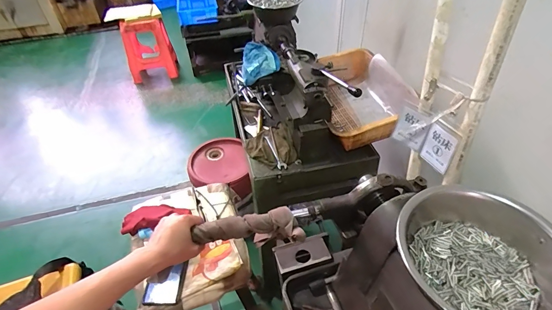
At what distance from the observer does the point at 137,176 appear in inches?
79.20

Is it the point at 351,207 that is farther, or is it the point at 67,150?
the point at 67,150

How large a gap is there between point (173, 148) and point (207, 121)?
334mm

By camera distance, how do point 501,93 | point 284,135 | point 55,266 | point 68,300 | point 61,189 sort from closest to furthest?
point 68,300, point 55,266, point 501,93, point 284,135, point 61,189

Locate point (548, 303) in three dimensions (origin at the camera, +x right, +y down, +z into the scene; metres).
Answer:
(0.299, 0.164, 0.353)

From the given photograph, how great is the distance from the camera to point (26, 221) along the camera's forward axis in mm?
1651

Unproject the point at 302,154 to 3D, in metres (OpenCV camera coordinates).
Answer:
(0.075, -0.001, 0.903)

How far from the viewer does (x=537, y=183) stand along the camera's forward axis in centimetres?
74.5

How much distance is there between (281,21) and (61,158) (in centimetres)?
178.9

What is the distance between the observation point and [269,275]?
1.39 m

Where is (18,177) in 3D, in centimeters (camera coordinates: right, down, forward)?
(-154.8, 13.8, 192.8)

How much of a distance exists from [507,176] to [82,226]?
175.8cm

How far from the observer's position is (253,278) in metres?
1.40

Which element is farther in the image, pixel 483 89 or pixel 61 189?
pixel 61 189

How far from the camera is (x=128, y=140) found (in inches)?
86.89

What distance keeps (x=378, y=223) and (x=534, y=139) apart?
529mm

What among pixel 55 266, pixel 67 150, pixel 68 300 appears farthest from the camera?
pixel 67 150

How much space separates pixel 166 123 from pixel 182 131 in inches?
5.65

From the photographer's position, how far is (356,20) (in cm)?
159.5

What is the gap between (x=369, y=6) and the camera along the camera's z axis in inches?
54.45

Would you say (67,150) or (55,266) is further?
(67,150)

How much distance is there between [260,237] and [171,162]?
1653mm

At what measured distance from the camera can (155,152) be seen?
6.973 ft
